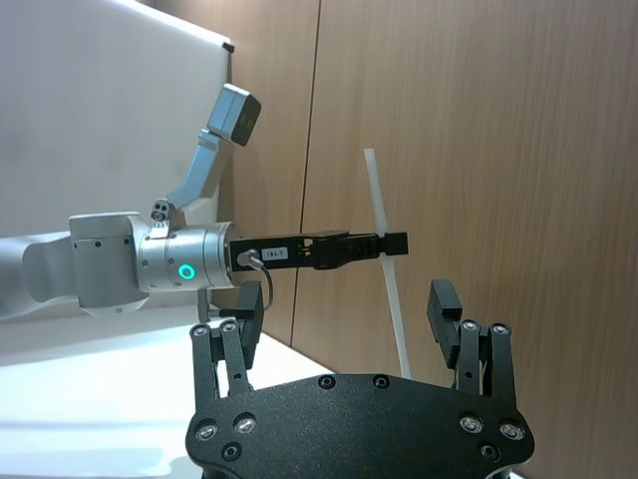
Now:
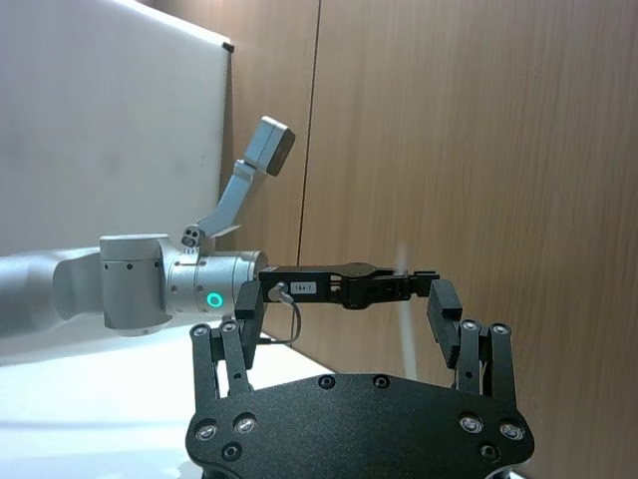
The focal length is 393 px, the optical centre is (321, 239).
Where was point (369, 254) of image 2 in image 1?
hidden
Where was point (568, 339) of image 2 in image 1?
[568, 339]
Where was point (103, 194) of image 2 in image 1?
[102, 193]
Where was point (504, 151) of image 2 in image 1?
[504, 151]
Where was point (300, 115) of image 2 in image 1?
[300, 115]
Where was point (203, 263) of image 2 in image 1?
moved
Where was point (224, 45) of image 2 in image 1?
[224, 45]
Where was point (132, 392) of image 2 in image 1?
[131, 392]
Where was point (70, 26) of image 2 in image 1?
[70, 25]
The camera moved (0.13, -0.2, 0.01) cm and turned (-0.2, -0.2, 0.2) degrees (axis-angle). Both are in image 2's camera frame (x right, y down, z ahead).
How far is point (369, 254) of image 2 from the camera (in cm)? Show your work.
Match in image 1: hidden, so can't triangulate
Estimated depth: about 62.8 cm
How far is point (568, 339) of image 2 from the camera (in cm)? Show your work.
Match in image 1: (568, 339)
Lens distortion: small
Without the rotation = (568, 339) rotated by (0.2, 0.2, -0.2) degrees = (570, 337)
Disparity in x = 570 - 568 = 2 px, too small to triangulate
Estimated depth: about 41.6 cm
